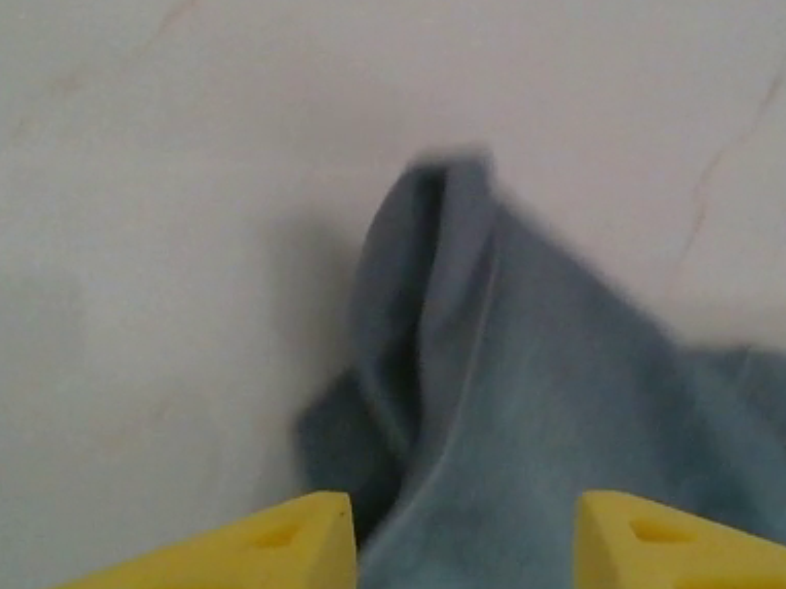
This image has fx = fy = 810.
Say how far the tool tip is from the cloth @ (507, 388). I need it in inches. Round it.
3 in
